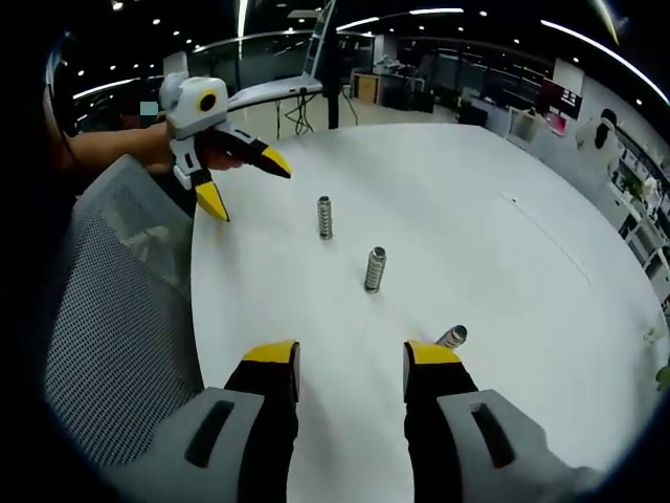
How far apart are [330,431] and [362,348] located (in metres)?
0.082

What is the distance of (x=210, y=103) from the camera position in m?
0.181

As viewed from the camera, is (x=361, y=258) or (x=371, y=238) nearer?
(x=361, y=258)

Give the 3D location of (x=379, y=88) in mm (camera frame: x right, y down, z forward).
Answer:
(804, -3541, 3916)

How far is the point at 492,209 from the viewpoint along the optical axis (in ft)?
1.127

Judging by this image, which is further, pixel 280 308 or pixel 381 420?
pixel 280 308

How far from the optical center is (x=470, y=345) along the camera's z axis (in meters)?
0.181

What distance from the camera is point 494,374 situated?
0.155 m

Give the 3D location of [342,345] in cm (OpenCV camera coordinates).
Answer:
(0.0, 8.7, 19.0)

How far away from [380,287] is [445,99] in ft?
17.453

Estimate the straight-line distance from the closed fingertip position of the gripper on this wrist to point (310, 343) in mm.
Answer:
77

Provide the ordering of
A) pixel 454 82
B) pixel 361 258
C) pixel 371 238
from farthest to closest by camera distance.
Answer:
1. pixel 454 82
2. pixel 371 238
3. pixel 361 258

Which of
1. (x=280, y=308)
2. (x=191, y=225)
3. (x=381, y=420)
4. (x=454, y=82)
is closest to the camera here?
(x=381, y=420)

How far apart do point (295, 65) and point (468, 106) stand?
3.698 m

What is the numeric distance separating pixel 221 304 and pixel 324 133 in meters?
0.548

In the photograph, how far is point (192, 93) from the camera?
152 mm

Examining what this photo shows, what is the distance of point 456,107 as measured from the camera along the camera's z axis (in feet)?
11.875

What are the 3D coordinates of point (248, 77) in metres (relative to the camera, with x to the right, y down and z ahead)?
(-1.980, -3.626, 3.309)

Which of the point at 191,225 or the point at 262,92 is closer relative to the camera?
the point at 191,225

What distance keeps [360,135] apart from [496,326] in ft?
1.859

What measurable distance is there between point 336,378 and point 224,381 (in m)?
0.105

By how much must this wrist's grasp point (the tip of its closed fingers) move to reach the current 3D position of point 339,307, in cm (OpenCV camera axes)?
(-0.7, -0.4, 9.1)

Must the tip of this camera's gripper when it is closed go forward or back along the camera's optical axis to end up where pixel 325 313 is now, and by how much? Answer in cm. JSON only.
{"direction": "forward", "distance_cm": 8.7}

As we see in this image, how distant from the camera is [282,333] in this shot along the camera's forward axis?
196 millimetres

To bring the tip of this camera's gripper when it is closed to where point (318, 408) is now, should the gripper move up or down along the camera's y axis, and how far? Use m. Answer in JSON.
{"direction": "down", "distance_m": 0.069}

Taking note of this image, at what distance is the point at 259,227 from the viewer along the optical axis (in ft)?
0.986

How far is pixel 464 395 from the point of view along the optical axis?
0.180 feet
